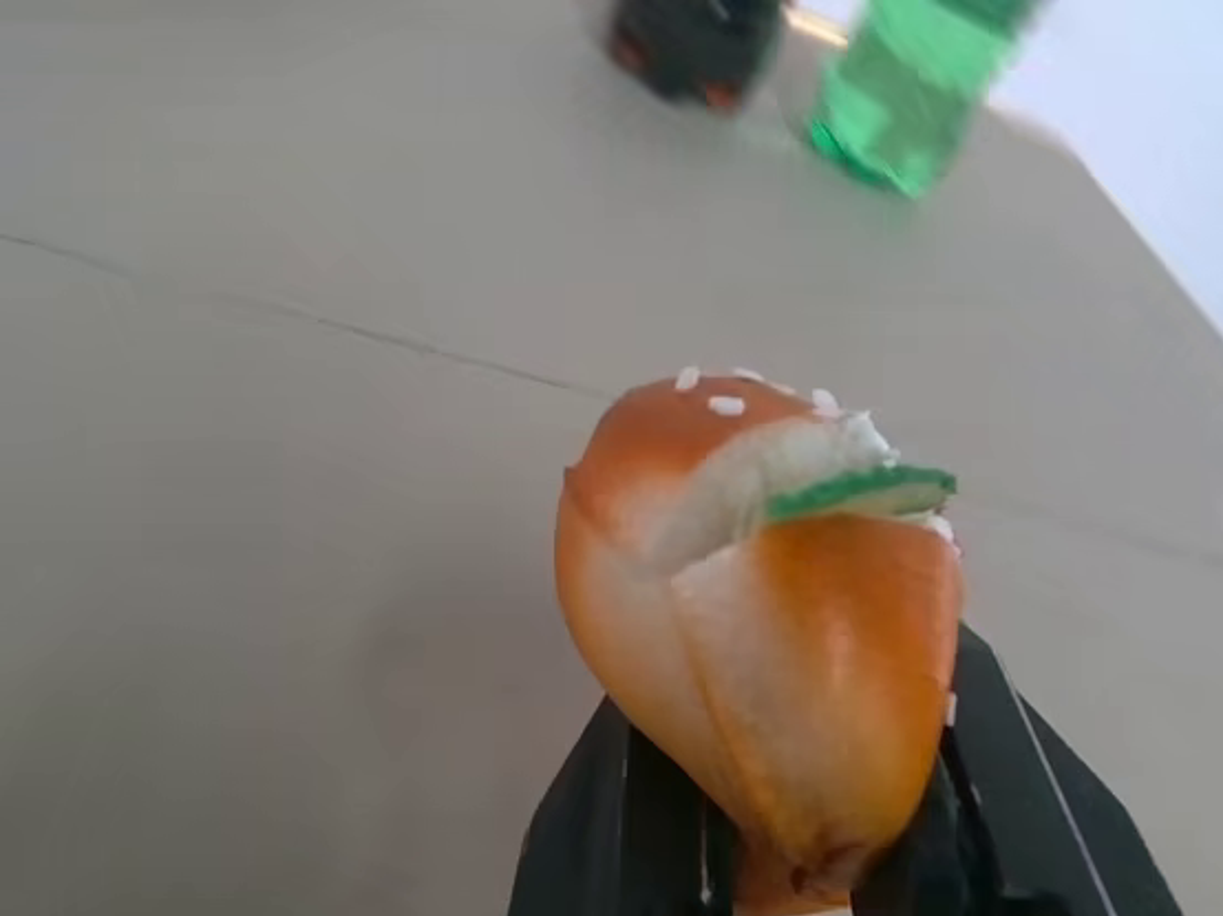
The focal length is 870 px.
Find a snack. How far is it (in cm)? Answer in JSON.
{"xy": [758, 574], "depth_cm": 6.0}
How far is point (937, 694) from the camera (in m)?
0.06
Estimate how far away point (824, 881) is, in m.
0.06
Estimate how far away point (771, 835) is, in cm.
5.9
